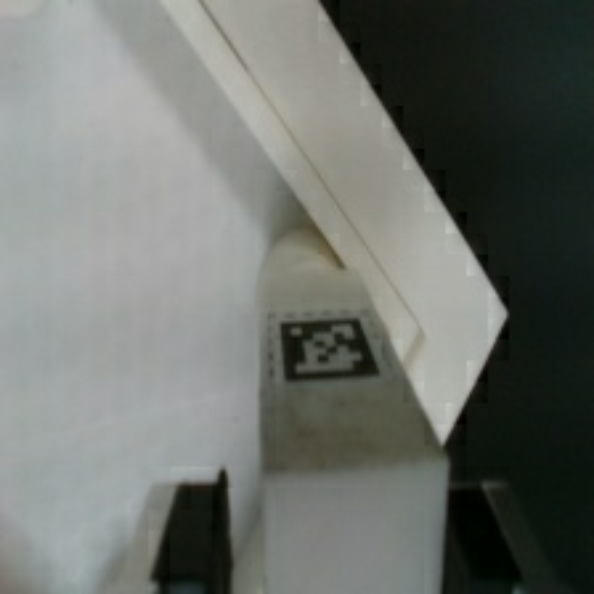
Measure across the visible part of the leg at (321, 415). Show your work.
True span ≈ 2.9 cm
Opposite edges: (261, 415), (422, 415)
Apparent span = 422 - 261 = 161 px
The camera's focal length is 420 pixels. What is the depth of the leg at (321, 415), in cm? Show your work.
Distance = focal length × true span / apparent span = 420 × 2.9 / 161 = 7.6 cm
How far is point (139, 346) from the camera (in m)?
0.154
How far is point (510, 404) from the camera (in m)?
0.178
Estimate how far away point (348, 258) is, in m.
0.130
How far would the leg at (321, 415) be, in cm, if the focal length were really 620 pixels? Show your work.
Distance = focal length × true span / apparent span = 620 × 2.9 / 161 = 11.2 cm
